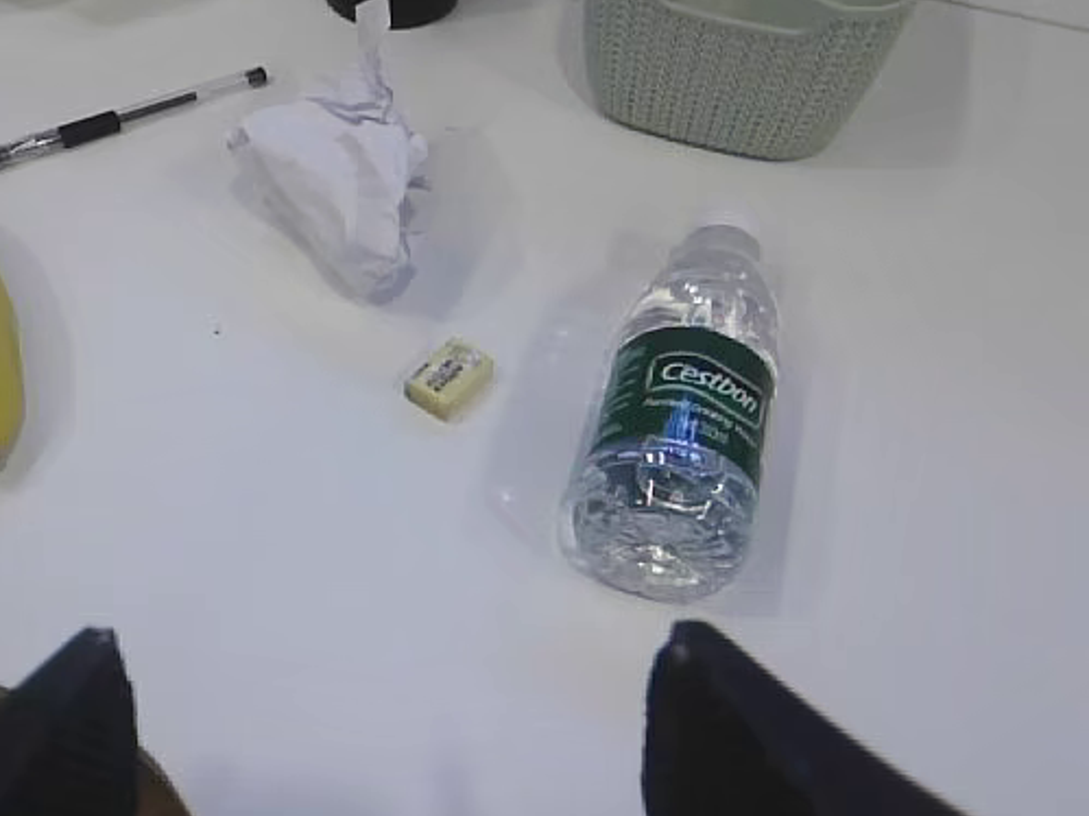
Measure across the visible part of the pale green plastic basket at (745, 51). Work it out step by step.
Physical size ~ 13.6 cm
Edges: (588, 53), (887, 53)
Size in pixels = 887 - 588 = 299 px
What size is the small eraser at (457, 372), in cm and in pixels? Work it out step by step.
Physical size ~ 3.4 cm
Edges: (424, 409), (477, 351)
Size in pixels = sqrt((477 - 424)**2 + (409 - 351)**2) = 79 px
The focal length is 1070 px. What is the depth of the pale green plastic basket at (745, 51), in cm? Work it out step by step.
Depth = focal length * physical size / size in pixels = 1070 * 13.6 / 299 = 48.7 cm
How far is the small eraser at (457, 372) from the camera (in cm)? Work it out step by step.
Depth = focal length * physical size / size in pixels = 1070 * 3.4 / 79 = 46.1 cm
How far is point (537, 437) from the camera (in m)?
0.426
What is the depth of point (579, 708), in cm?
35.7
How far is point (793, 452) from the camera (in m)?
0.424
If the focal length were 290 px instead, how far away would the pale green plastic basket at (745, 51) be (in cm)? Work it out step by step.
Depth = focal length * physical size / size in pixels = 290 * 13.6 / 299 = 13.2 cm
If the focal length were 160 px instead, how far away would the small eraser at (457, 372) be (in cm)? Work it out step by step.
Depth = focal length * physical size / size in pixels = 160 * 3.4 / 79 = 6.9 cm
